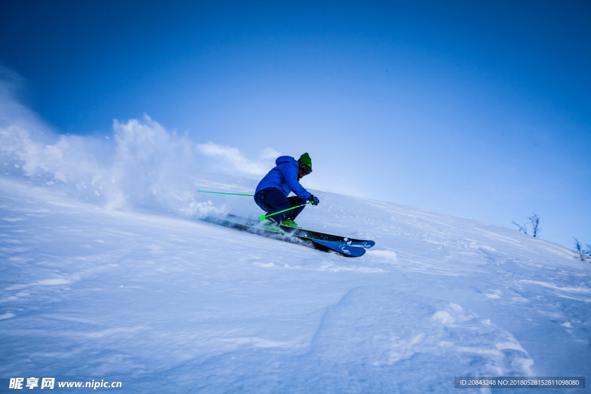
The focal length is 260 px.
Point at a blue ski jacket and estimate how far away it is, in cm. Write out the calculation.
Location: (284, 177)
Opposite edges: (269, 171), (311, 194)
Apparent span = sqrt((311 - 269)^2 + (194 - 171)^2) = 48 px
Real span: about 49.8 cm
Distance from the camera = focal length * real span / apparent span = 260 * 49.8 / 48 = 269.8 cm
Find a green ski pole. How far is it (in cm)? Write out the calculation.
Location: (223, 193)
Opposite edges: (197, 191), (254, 195)
Apparent span = sqrt((254 - 197)^2 + (195 - 191)^2) = 57 px
Real span: about 72.1 cm
Distance from the camera = focal length * real span / apparent span = 260 * 72.1 / 57 = 328.9 cm
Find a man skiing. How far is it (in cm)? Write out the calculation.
Location: (283, 187)
Opposite edges: (272, 222), (304, 153)
Apparent span = sqrt((304 - 272)^2 + (222 - 153)^2) = 76 px
Real span: about 78.4 cm
Distance from the camera = focal length * real span / apparent span = 260 * 78.4 / 76 = 268.2 cm
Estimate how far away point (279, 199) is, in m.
2.617
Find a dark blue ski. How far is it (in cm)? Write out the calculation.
Location: (290, 237)
Opposite edges: (202, 218), (364, 252)
Apparent span = sqrt((364 - 202)^2 + (252 - 218)^2) = 166 px
Real span: about 155.8 cm
Distance from the camera = focal length * real span / apparent span = 260 * 155.8 / 166 = 244.0 cm
